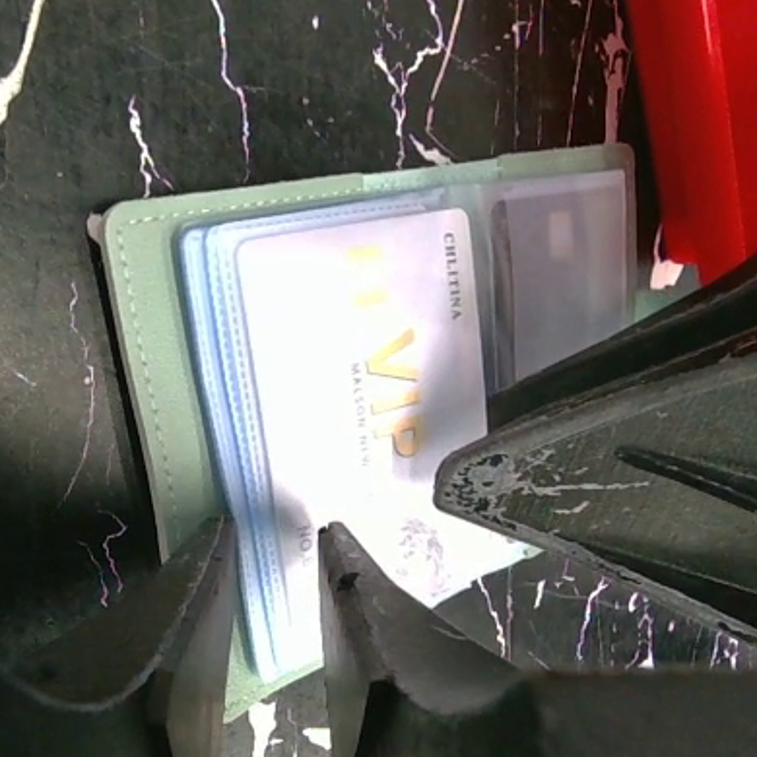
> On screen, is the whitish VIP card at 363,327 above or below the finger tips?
above
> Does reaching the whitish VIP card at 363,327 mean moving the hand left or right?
right
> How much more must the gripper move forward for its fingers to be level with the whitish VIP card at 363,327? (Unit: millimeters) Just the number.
36
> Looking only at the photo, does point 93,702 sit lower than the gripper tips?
yes
